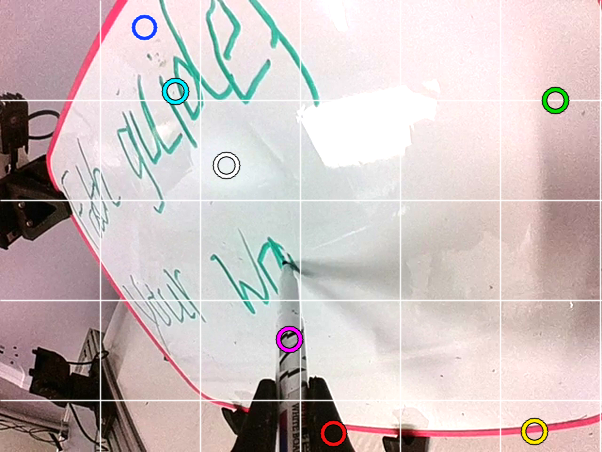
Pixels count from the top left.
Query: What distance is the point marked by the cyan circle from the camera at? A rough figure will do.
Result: about 13cm
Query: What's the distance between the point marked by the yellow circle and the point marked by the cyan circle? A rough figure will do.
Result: about 24cm
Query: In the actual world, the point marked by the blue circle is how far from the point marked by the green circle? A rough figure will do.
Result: about 16cm
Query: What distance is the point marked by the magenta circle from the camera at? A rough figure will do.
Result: about 10cm
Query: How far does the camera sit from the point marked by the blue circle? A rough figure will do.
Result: about 12cm
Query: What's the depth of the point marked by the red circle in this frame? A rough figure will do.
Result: about 7cm
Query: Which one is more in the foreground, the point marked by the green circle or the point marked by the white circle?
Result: the point marked by the green circle
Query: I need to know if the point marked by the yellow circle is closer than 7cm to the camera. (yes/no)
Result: no
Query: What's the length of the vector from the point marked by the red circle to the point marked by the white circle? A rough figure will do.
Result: about 11cm
